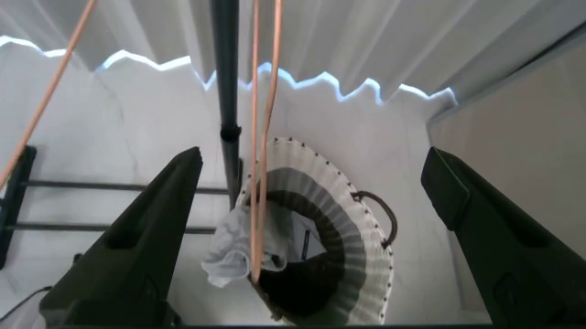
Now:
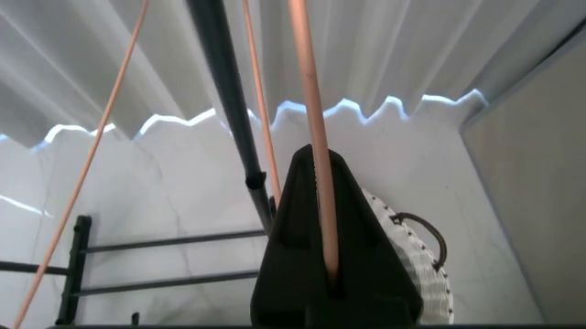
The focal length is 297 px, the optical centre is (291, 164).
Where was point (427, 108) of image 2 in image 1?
[401, 97]
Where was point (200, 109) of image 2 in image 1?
[175, 54]
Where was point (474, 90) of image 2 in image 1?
[448, 89]
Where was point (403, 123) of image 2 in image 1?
[377, 108]
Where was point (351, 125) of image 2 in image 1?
[327, 100]
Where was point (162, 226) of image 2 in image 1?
[117, 169]
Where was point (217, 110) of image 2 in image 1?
[193, 57]
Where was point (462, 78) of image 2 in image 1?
[440, 74]
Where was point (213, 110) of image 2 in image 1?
[189, 57]
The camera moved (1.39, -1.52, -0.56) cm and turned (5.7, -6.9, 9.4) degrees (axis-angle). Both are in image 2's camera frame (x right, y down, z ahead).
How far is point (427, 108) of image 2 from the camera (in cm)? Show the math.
In image 1: (401, 97)
Lens distortion: small
With the camera's turn undone = (401, 97) rotated by (-5.7, 6.9, -9.4) degrees = (430, 104)
Disparity in y = 104 - 108 = -4 px, too small to triangulate
Depth by eye: about 132.0 cm
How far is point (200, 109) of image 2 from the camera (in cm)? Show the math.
In image 1: (175, 54)
Lens distortion: small
With the camera's turn undone = (175, 54) rotated by (-5.7, 6.9, -9.4) degrees = (204, 106)
Disparity in x = 204 - 200 = 4 px, too small to triangulate
Depth by eye: about 123.6 cm
